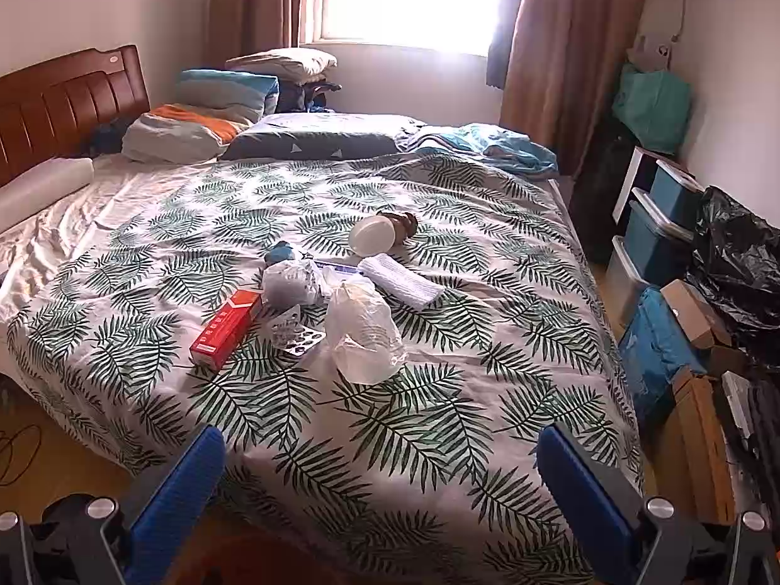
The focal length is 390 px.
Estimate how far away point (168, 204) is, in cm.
92.0
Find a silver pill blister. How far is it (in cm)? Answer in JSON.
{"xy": [304, 338], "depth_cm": 52.3}
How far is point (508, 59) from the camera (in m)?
1.677
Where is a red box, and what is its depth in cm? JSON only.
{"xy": [226, 330], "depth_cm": 49.2}
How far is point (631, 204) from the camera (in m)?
1.422
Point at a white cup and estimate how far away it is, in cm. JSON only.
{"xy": [372, 234], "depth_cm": 70.9}
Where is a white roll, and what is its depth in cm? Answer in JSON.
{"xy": [401, 279], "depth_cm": 60.6}
